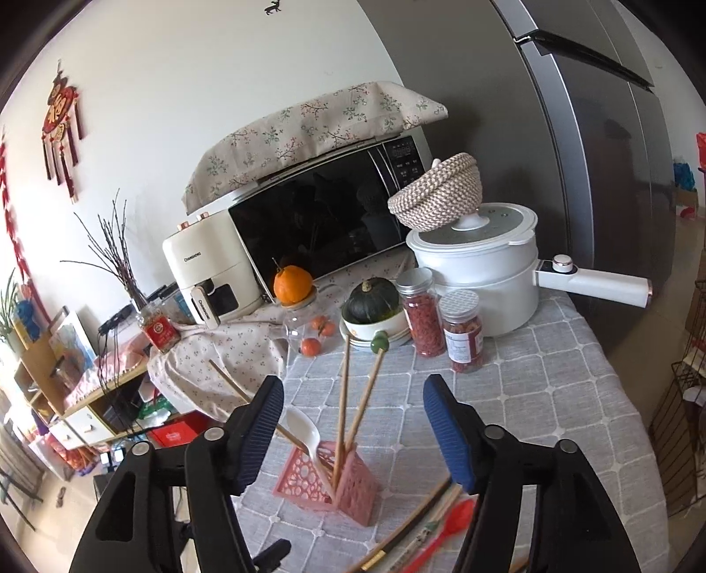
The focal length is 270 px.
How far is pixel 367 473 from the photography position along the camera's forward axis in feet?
0.890

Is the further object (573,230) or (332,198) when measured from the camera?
(332,198)

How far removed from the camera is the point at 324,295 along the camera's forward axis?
0.591m

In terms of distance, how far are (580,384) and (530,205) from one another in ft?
1.345

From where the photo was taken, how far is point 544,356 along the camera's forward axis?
1.126 ft

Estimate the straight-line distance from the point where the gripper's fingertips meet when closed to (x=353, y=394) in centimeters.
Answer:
33.4

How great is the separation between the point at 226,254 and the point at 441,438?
0.678m

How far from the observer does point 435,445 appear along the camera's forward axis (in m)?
0.312

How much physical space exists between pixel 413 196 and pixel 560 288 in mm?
272

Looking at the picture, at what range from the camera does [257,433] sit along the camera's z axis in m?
0.084

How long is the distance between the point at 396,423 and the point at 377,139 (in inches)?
22.01

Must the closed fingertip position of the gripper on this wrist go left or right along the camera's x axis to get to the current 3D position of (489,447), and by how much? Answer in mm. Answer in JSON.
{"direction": "right", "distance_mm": 40}

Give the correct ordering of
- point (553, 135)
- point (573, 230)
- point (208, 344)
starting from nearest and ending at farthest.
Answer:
point (553, 135), point (573, 230), point (208, 344)

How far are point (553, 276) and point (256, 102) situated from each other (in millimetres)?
944

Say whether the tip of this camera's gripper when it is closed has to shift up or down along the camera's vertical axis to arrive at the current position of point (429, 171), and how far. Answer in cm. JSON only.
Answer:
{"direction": "up", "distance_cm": 24.0}

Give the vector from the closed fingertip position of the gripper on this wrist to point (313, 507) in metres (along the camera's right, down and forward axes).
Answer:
(-0.043, 0.161, 0.089)

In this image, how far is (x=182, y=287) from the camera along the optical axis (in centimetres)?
63.8

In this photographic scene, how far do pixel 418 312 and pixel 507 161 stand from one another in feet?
1.419

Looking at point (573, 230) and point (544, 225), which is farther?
point (544, 225)

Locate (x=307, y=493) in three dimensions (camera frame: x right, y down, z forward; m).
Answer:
(-0.055, 0.214, 0.261)

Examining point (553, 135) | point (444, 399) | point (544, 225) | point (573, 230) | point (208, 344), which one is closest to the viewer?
point (444, 399)

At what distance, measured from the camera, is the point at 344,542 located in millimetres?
232

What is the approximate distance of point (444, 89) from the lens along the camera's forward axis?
520 millimetres

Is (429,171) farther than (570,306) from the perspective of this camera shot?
No

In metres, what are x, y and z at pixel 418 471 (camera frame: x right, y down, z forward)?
(0.079, 0.201, 0.290)

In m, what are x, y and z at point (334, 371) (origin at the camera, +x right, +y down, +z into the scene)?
(-0.039, 0.118, 0.512)

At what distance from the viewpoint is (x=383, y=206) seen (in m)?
0.585
